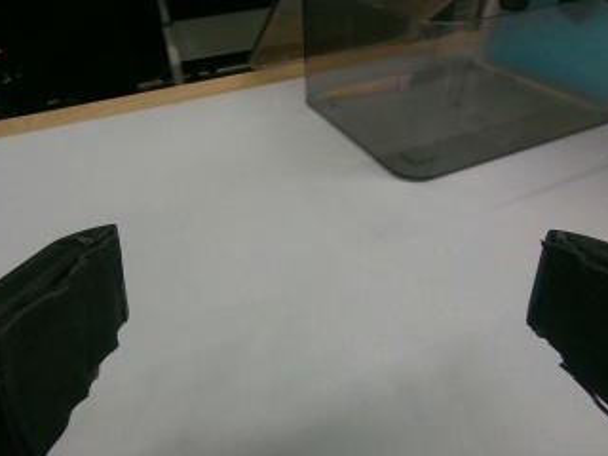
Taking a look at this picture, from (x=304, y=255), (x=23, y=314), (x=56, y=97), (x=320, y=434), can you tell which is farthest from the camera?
(x=56, y=97)

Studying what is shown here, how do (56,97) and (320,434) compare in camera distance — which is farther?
(56,97)

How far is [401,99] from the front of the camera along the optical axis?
250mm

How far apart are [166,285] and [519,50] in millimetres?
239

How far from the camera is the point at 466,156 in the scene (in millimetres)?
280

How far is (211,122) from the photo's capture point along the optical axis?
1.156 feet

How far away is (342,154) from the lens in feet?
1.01

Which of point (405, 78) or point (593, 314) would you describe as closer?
point (593, 314)

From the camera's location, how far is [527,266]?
0.714 feet

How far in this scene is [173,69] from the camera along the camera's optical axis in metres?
1.59

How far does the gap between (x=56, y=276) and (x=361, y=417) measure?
0.423 feet

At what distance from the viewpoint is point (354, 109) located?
0.30 meters

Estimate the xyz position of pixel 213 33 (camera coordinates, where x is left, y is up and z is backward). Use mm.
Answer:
(356, 766, -1605)

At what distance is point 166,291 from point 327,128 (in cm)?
19.4

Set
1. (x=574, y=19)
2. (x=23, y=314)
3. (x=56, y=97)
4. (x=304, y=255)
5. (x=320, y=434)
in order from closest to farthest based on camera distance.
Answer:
(x=23, y=314) → (x=320, y=434) → (x=304, y=255) → (x=574, y=19) → (x=56, y=97)

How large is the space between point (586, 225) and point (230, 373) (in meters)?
0.21

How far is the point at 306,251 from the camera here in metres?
0.23

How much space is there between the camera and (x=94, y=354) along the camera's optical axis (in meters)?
0.07

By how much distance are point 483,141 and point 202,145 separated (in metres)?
0.20

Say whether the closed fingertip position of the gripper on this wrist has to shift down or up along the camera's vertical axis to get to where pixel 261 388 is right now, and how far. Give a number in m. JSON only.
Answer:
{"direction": "down", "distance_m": 0.058}

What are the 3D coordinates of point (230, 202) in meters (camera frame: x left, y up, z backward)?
(0.047, 0.017, -0.265)

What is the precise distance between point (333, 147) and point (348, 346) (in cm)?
17.5

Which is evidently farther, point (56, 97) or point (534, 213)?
point (56, 97)

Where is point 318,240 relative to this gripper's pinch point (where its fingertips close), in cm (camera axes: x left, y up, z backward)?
(-0.3, 0.1, -12.2)

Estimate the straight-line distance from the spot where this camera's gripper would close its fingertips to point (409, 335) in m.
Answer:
0.09

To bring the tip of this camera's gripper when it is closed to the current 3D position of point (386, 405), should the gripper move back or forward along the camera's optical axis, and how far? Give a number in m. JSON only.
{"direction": "forward", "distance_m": 0.049}

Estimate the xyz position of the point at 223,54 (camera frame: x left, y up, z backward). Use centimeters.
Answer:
(33.1, 71.1, -167.2)
